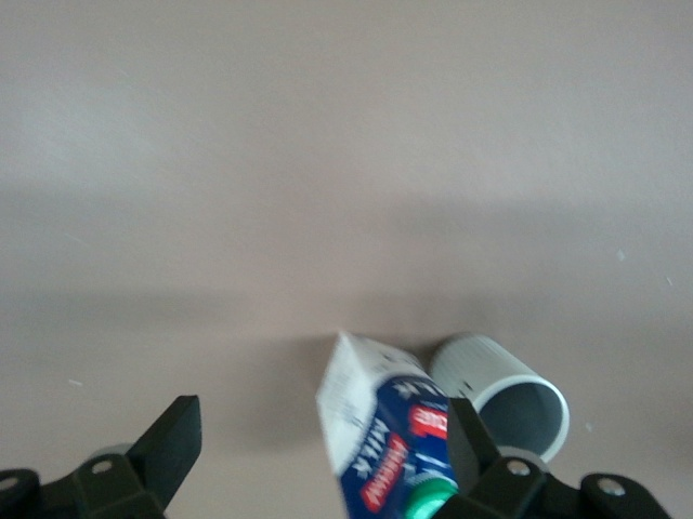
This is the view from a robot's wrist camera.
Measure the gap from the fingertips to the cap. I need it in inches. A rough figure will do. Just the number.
4

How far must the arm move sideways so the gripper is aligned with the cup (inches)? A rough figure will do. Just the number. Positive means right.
6

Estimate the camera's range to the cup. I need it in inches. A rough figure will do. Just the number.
15

